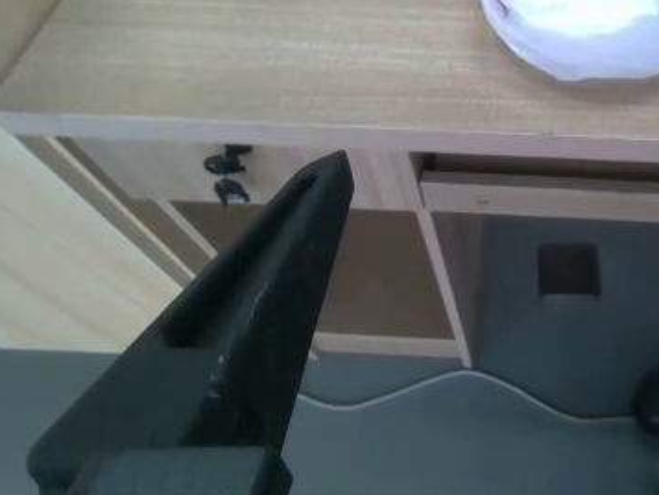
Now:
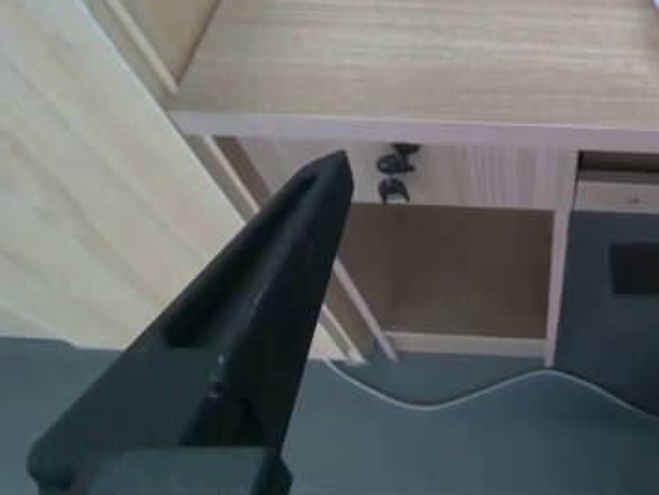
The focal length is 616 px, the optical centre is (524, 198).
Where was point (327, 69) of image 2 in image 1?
[151, 70]
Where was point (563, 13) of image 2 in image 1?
[400, 14]
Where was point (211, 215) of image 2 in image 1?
[68, 212]
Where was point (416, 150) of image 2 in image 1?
[247, 151]
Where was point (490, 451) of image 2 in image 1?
[403, 451]
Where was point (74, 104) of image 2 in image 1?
out of view
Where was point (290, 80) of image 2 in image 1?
[112, 81]
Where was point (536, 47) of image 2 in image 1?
[364, 47]
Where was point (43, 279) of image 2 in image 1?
out of view
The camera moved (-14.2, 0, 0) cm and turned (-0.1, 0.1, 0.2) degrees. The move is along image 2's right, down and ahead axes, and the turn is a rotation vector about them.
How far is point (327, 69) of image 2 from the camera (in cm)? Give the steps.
Same point in image 1: (151, 70)
Lens distortion: small
Without the rotation = (151, 70) rotated by (0.1, -0.1, -0.2) degrees = (149, 70)
Parallax in x = 149 - 327 = -178 px
Pixels from centre = 149 - 524 = -375 px
Depth = (focal length * move right - pixels from centre * move ahead) / parallax = (616 * (-14.2) - (-375) * 0) / (-178) = (-8747.2 - 0) / (-178) = -8747.2 / (-178) = 49.1 cm
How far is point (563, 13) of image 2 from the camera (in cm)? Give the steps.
Same point in image 1: (400, 14)
Lens distortion: small
Without the rotation = (400, 14) rotated by (0.1, -0.1, -0.2) degrees = (398, 13)
Parallax in x = 398 - 563 = -165 px
Pixels from centre = 398 - 524 = -126 px
Depth = (focal length * move right - pixels from centre * move ahead) / parallax = (616 * (-14.2) - (-126) * 0) / (-165) = (-8747.2 - 0) / (-165) = -8747.2 / (-165) = 53.0 cm
